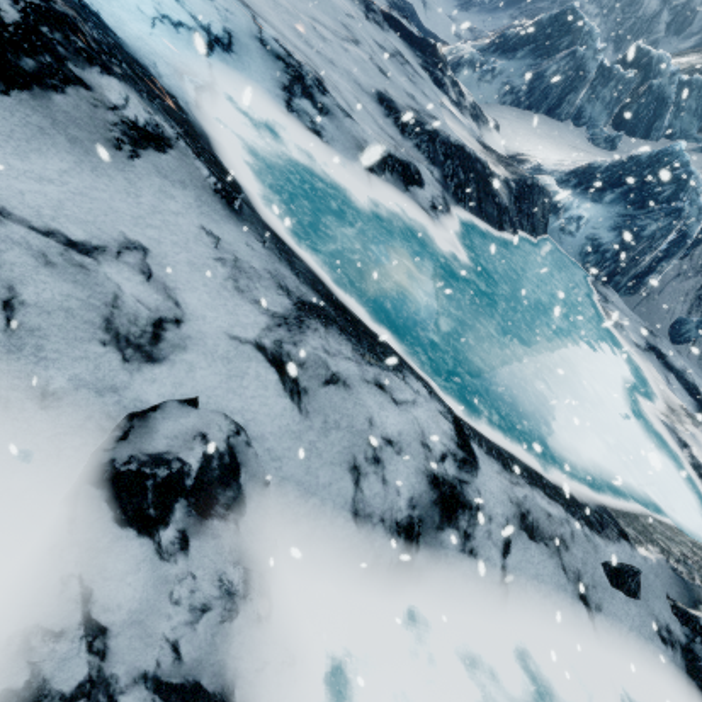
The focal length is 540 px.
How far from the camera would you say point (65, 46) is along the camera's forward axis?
5000 mm

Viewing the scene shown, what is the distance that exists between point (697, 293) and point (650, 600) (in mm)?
25255

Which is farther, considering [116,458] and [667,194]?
[667,194]

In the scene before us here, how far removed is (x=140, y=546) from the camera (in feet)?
10.1

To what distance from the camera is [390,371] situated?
18.9ft

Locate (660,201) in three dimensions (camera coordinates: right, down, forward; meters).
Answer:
(14.58, -6.96, 26.79)

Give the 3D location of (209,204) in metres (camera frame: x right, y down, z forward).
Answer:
(-1.43, -1.46, 5.57)

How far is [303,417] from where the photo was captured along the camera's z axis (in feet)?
15.1

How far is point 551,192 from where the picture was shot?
874 inches

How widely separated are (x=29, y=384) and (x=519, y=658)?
4880 mm

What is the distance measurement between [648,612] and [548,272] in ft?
48.5

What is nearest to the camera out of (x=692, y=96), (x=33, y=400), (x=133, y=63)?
(x=33, y=400)

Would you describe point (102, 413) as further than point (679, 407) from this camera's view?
No

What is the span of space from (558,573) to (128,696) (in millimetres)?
5088

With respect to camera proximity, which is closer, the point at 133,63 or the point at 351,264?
the point at 133,63

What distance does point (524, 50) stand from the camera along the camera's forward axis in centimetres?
3581

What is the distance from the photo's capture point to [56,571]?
2837 millimetres

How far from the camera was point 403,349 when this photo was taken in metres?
7.66

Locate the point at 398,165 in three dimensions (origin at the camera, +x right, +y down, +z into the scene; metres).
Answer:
(1.03, -4.05, 12.39)

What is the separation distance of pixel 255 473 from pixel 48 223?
93.2 inches

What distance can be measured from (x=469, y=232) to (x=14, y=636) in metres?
14.1

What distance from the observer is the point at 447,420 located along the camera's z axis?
238 inches

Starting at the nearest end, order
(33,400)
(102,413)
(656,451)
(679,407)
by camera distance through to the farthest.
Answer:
1. (33,400)
2. (102,413)
3. (656,451)
4. (679,407)
